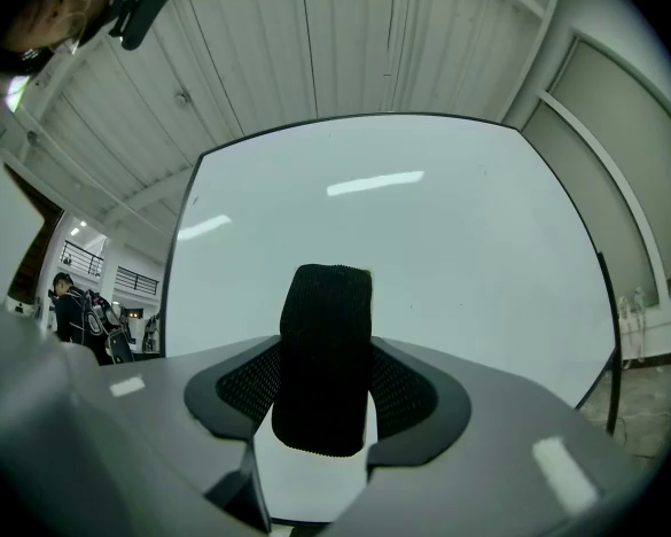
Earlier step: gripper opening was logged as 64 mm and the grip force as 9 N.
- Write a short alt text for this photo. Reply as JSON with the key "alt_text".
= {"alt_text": "Fisheye view from a gripper holding a dark, fuzzy block in front of a large whiteboard, with a person wearing a backpack-like rig in the background"}
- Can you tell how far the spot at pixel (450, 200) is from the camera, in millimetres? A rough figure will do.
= 253
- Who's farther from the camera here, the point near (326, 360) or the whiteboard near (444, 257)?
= whiteboard
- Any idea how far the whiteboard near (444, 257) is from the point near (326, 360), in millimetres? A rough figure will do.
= 225
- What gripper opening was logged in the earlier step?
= 64 mm
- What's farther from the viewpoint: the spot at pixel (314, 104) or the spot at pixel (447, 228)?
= spot at pixel (314, 104)
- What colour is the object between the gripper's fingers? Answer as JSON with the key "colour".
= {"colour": "black"}
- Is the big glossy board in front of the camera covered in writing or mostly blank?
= Mostly blank
